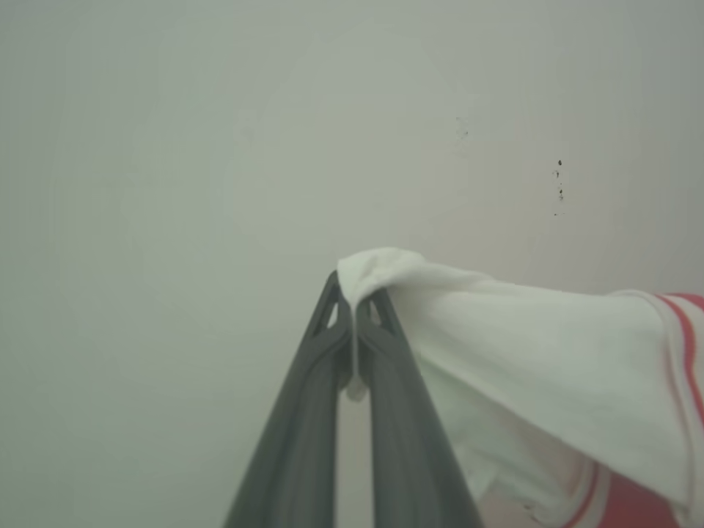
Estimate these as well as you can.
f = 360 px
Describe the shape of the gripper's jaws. They are long and taper toward their tips.
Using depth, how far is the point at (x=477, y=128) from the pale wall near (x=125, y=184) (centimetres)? 29.7
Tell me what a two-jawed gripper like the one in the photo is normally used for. Grasping and holding things
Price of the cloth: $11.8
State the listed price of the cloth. $11.8
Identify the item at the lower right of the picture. It is a piece of white fabric with red stripes.
